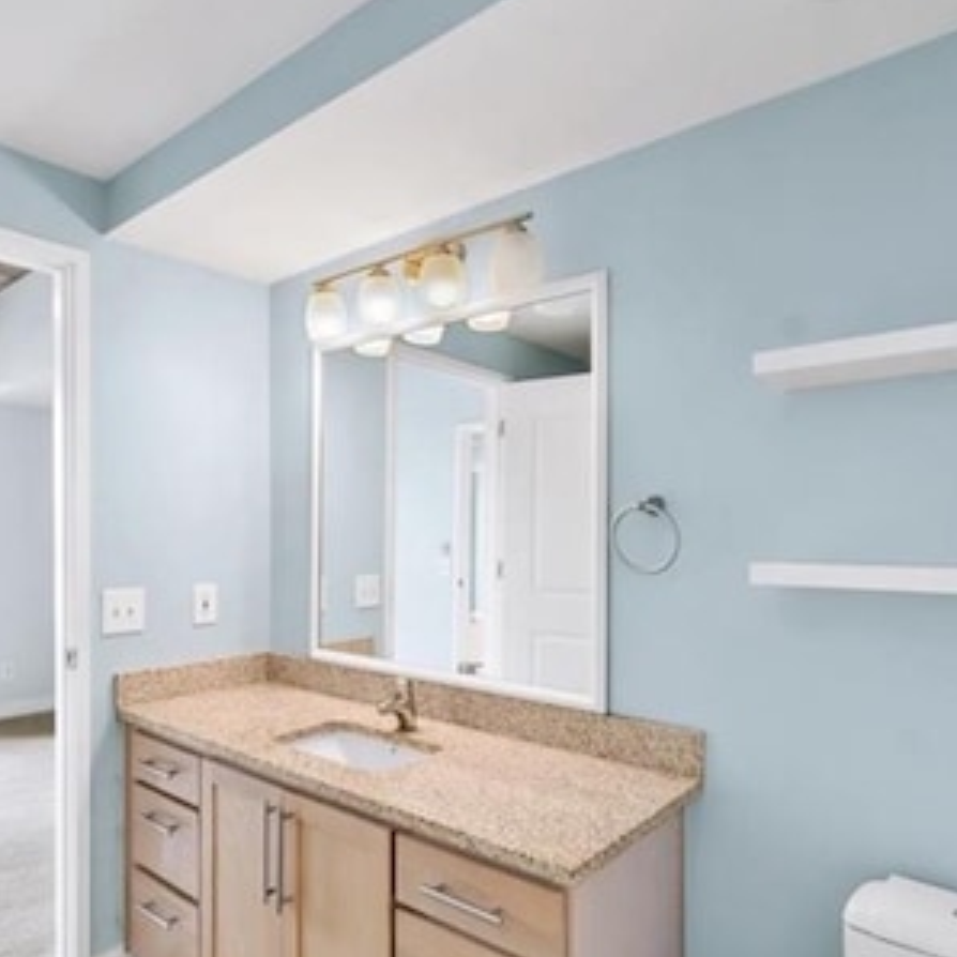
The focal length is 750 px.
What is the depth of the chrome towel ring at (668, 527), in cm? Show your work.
Edge pixels: (651, 493), (651, 576)
Actual span ~ 19.1 cm
Span in pixels = 576 - 493 = 83 px
Depth = focal length * actual span / span in pixels = 750 * 19.1 / 83 = 172.6 cm
